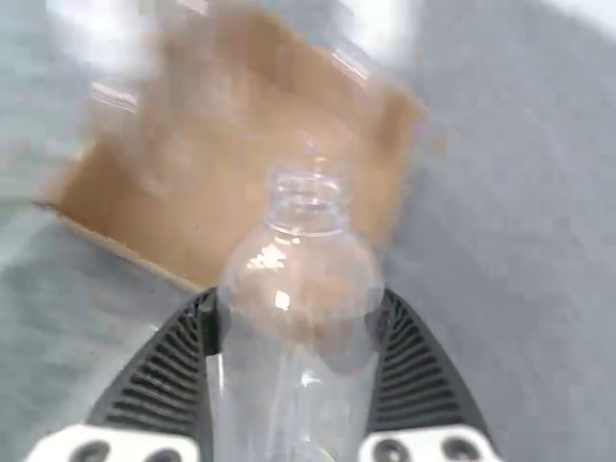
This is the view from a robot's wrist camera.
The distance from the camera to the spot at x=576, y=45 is 16.4 in.
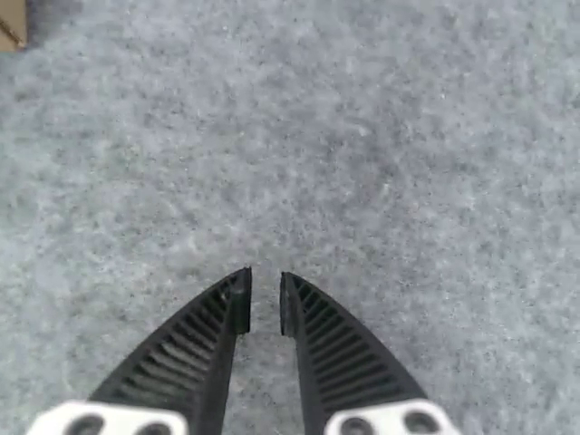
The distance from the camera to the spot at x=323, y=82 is 5.8 in.
